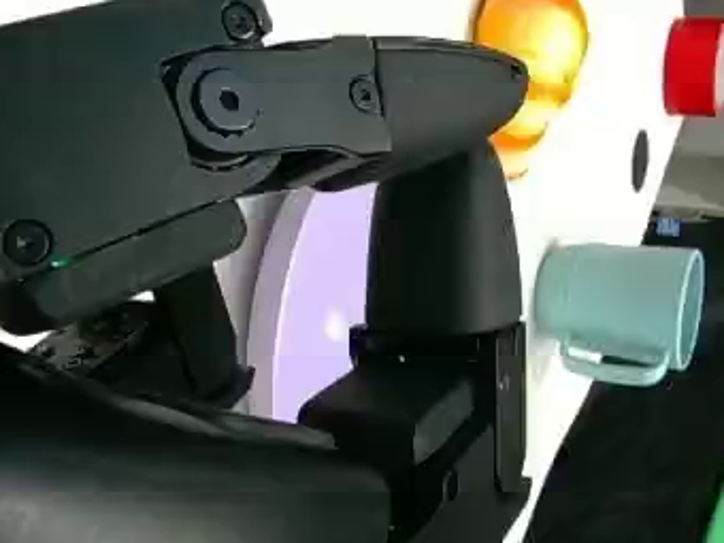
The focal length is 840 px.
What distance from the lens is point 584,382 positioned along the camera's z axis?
0.66 meters

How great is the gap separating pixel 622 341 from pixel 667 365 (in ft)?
0.10

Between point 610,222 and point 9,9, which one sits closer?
point 9,9

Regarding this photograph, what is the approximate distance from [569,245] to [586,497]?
1.670ft

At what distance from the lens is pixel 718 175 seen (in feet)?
7.00

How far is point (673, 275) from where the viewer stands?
50.6 centimetres

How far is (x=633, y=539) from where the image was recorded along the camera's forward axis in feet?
2.97

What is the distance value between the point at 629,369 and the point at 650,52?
342 millimetres

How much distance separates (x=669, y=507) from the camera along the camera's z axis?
3.013 ft

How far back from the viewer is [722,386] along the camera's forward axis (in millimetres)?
1006

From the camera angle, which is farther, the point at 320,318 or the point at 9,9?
the point at 320,318

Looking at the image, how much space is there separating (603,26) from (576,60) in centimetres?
19.3

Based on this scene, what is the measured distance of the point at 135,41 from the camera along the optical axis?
7.7 centimetres

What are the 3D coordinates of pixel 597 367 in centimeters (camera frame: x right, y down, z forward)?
(14.7, 6.0, 51.6)

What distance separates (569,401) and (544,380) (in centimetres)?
7.2

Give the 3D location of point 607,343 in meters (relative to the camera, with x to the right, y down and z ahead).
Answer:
(0.157, 0.046, 0.526)

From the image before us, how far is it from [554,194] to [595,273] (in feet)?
0.20

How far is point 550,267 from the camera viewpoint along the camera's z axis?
1.791ft

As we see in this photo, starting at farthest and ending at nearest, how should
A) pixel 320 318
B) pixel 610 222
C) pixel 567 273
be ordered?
pixel 610 222, pixel 567 273, pixel 320 318

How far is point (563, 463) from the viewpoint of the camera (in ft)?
3.29

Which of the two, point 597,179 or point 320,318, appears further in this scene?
point 597,179

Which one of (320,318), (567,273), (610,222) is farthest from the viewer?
(610,222)

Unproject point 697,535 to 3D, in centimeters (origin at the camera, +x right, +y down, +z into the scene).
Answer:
(36.7, 29.0, 88.7)
